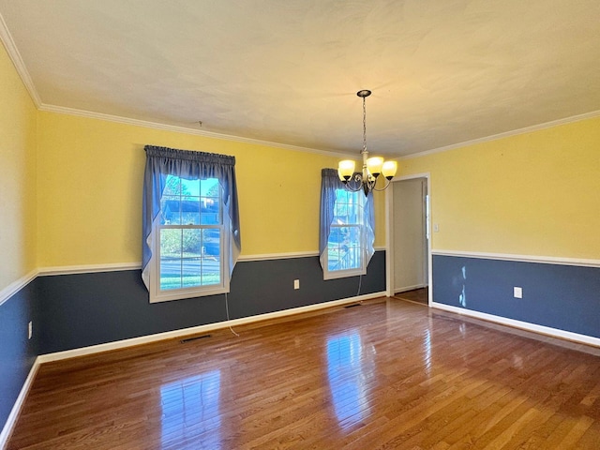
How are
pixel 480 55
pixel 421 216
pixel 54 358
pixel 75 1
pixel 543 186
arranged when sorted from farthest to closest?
pixel 421 216 > pixel 543 186 > pixel 54 358 > pixel 480 55 > pixel 75 1

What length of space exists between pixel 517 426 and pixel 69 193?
4.22 metres

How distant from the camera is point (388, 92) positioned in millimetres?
2695

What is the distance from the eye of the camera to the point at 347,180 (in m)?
2.88

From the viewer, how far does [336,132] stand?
390 cm

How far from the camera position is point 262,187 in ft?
14.0

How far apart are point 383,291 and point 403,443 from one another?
151 inches

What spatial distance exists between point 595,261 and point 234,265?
4.09 m

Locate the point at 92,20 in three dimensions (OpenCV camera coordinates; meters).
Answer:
(-1.19, -1.17, 1.75)

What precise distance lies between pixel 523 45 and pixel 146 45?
246 centimetres

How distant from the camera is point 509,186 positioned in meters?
3.95

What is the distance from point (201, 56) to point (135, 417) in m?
2.55

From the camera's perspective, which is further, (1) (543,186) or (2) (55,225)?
(1) (543,186)

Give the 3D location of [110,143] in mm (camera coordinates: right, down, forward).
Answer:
(-2029, -867, 3271)

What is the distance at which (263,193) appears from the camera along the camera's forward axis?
428 cm

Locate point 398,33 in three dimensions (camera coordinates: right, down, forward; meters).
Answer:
(0.61, -1.17, 1.87)

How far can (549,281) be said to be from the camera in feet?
11.8

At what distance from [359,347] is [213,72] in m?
2.97

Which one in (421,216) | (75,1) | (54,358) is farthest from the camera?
(421,216)

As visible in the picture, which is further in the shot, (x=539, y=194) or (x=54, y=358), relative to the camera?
(x=539, y=194)

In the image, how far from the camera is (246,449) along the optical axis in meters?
1.81

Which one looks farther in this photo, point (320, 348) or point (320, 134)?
point (320, 134)

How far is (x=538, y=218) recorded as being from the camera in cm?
369
